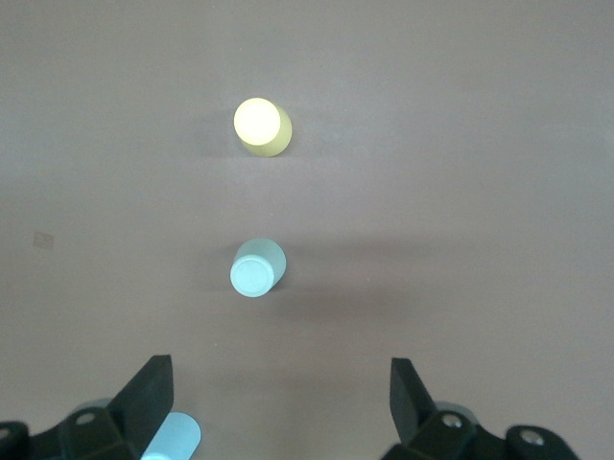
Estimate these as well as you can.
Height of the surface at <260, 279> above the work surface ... 8 centimetres
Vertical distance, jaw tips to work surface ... 39 centimetres
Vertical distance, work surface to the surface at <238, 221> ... 0 centimetres
